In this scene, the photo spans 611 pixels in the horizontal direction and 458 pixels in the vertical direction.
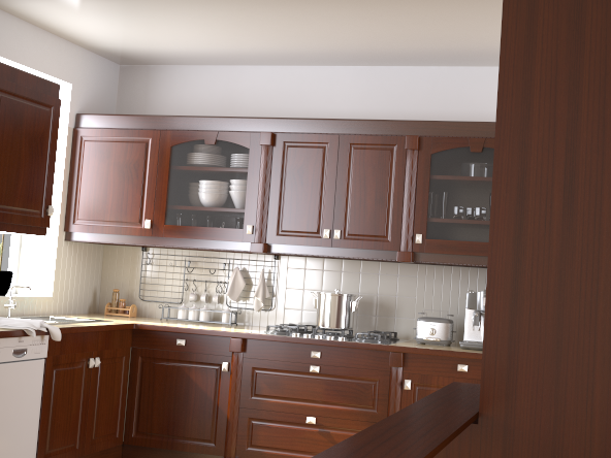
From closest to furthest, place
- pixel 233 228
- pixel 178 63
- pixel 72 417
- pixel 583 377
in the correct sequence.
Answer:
pixel 583 377 → pixel 72 417 → pixel 233 228 → pixel 178 63

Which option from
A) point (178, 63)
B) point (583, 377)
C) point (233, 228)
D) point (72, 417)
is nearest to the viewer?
point (583, 377)

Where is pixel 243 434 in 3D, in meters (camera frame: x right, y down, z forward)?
(-0.34, 1.12, 5.02)

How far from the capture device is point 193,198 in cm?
535

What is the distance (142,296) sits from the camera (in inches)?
233

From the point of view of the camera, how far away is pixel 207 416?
509cm

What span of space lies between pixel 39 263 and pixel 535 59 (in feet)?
12.5

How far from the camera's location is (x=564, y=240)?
2.50m

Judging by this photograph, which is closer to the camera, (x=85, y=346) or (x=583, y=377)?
(x=583, y=377)

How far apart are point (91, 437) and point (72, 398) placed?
316 millimetres

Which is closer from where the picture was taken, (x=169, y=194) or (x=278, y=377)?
(x=278, y=377)

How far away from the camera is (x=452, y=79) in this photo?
5.36 meters

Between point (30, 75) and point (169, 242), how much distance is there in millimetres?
1319

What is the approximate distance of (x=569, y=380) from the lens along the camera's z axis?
8.10 feet

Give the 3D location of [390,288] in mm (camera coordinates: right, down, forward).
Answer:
(507, 352, 5399)

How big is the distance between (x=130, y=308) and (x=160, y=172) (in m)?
0.92

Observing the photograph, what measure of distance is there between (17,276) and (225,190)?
1.40m

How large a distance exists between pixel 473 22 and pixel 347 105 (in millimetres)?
1302

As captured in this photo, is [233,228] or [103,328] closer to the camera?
[103,328]

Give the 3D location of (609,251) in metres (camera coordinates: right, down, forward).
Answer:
(0.83, 0.06, 2.46)

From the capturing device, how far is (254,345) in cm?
503

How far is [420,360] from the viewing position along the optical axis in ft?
15.5

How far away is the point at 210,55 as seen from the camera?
5.61 metres
